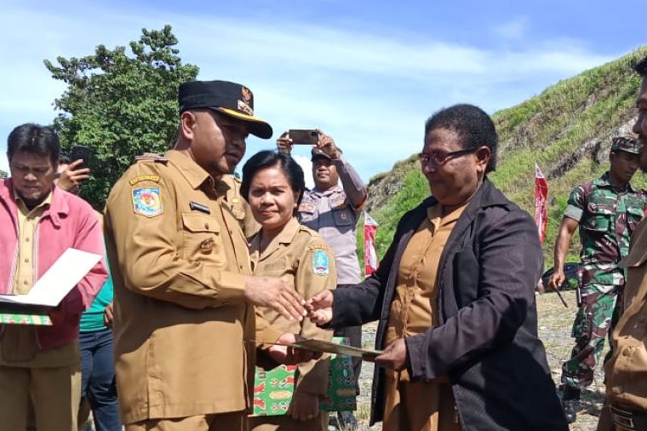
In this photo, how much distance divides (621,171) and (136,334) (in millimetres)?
4388

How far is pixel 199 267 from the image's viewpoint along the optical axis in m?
2.93

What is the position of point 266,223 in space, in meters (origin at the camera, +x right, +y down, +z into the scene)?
(-0.29, 0.04, 3.90)

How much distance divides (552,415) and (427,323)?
0.56m

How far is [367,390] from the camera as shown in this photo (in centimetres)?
798

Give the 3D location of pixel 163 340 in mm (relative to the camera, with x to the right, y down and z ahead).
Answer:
(-612, 480, 2940)

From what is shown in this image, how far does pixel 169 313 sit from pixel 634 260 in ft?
5.64

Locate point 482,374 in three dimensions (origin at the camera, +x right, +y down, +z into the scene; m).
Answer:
(0.57, 0.57, 2.68)

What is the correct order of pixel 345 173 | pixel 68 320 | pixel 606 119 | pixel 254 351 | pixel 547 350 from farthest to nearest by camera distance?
pixel 606 119 > pixel 547 350 > pixel 345 173 > pixel 68 320 > pixel 254 351

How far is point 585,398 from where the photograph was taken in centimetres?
648

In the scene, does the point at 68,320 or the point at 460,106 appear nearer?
the point at 460,106

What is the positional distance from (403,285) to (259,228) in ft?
4.46

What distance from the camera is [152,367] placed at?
9.57ft

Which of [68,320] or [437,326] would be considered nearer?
[437,326]

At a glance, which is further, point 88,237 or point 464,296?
point 88,237

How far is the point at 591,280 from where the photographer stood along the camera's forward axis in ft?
19.4

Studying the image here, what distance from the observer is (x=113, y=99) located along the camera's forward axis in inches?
1279

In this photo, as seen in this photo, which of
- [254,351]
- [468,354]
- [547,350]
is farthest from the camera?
[547,350]

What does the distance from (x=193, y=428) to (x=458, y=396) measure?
104 cm

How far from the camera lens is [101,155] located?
28.6 meters

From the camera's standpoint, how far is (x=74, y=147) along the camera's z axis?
5650mm

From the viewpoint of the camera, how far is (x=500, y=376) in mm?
2692

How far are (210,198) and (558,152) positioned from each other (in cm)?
2489
